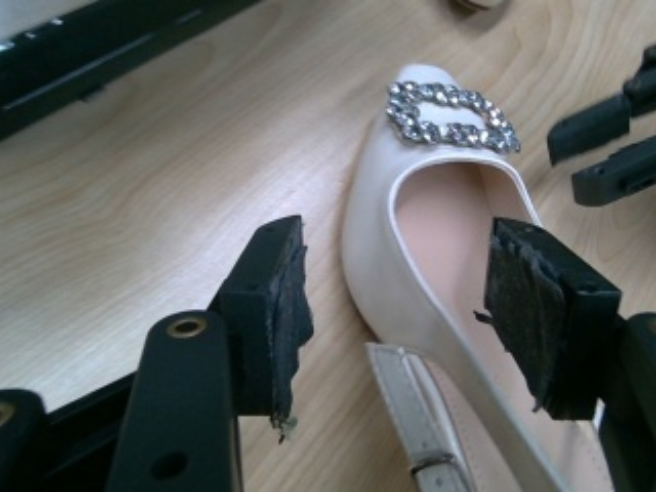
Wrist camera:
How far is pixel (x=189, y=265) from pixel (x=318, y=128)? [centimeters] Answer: 9.2 centimeters
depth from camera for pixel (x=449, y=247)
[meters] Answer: 0.205 meters
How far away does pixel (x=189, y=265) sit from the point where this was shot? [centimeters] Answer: 17.6 centimeters
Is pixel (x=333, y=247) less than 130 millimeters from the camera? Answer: Nope
